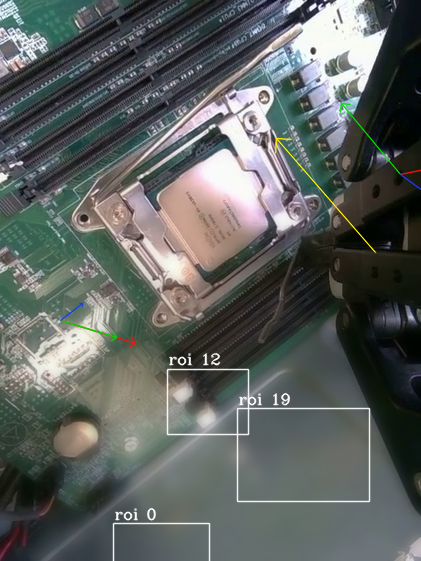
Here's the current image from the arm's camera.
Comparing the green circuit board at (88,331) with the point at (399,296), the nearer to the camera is the point at (399,296).
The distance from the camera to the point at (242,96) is 5.7 in.
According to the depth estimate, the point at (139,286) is 6.1 in from the camera.
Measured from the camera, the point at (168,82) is 5.3 in away.
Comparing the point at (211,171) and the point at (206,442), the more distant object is the point at (206,442).
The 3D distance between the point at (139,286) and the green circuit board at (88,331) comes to 1.2 in.
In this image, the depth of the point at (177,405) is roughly 7.1 in.
